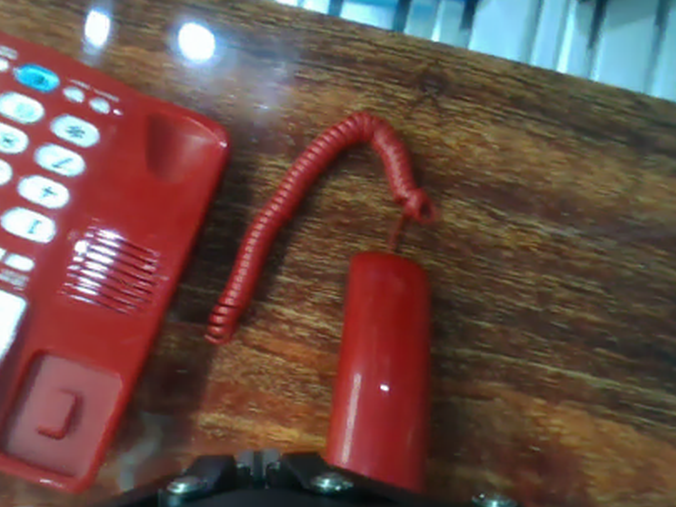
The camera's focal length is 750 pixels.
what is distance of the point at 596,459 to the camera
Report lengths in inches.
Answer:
18 inches.
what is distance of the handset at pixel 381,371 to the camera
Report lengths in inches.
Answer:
15 inches.
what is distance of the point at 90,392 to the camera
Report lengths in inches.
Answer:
14 inches.
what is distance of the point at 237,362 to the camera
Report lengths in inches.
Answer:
16 inches.
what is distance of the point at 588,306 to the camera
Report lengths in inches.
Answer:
18 inches.
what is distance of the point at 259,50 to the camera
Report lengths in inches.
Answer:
17 inches.
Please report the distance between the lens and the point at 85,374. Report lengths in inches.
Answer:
14 inches.
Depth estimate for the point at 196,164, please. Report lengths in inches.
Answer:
16 inches.
